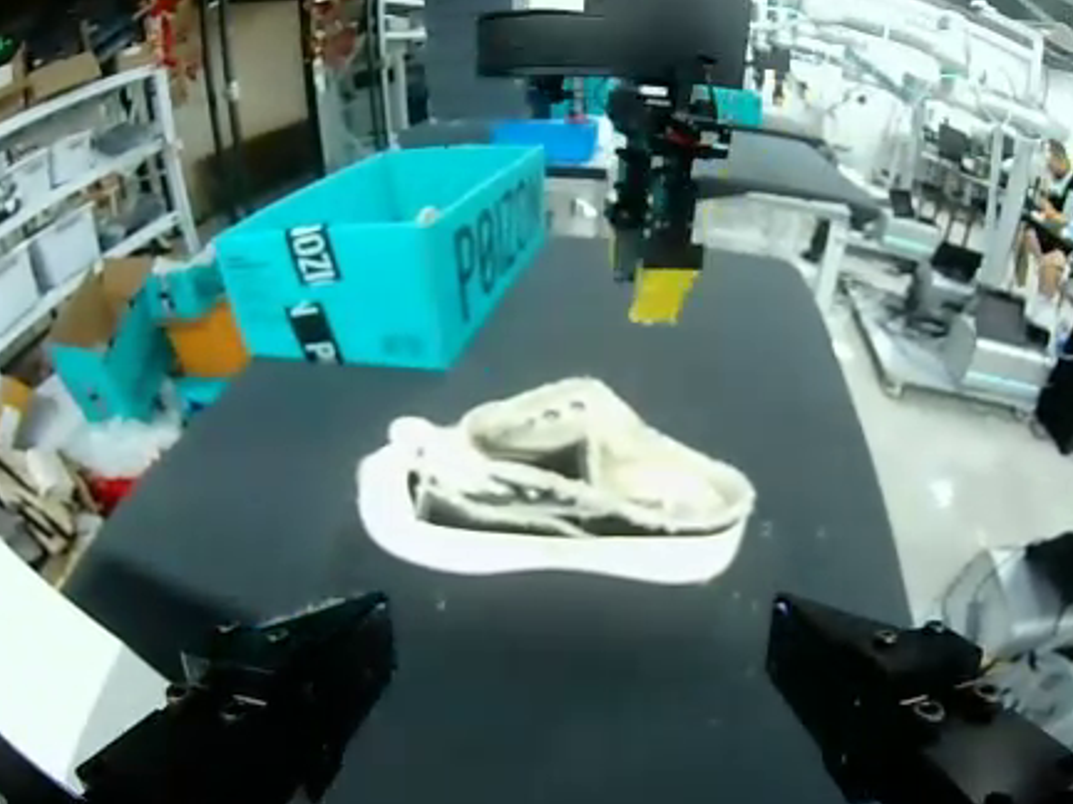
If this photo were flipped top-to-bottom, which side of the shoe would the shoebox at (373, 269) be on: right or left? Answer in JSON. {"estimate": "left"}
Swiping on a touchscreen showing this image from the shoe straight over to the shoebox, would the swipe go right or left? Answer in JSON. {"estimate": "left"}
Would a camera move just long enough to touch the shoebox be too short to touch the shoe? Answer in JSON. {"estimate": "no"}
